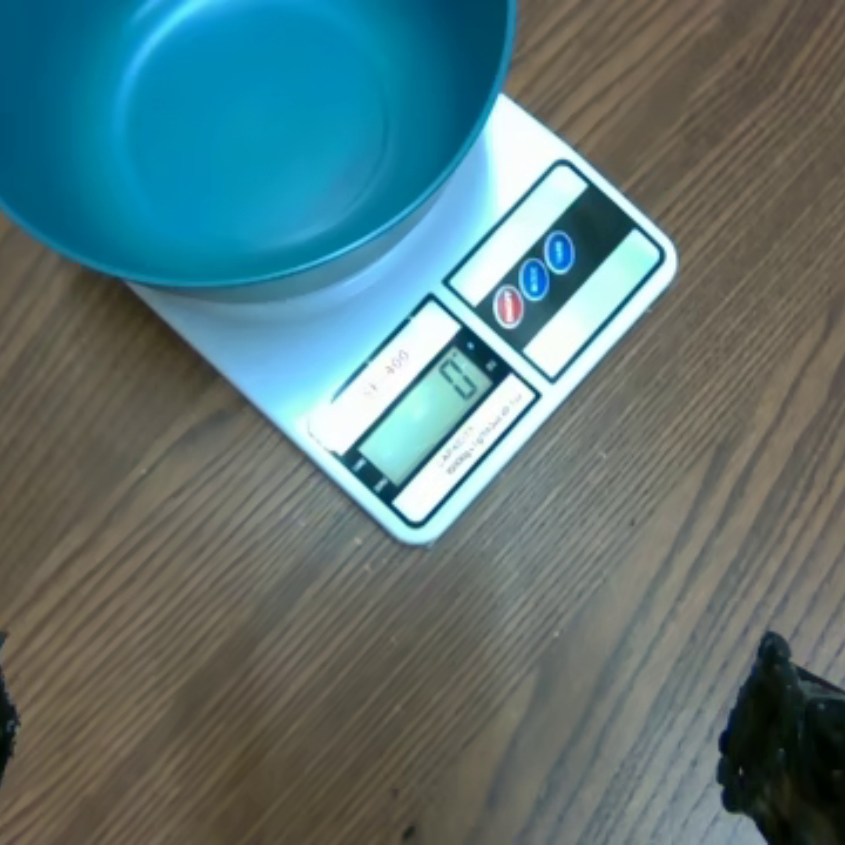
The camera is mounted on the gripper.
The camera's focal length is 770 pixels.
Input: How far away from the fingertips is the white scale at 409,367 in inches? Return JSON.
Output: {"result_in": 8}
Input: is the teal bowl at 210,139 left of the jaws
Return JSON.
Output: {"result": true}
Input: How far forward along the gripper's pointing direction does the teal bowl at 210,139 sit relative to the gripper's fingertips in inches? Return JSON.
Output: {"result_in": 9}
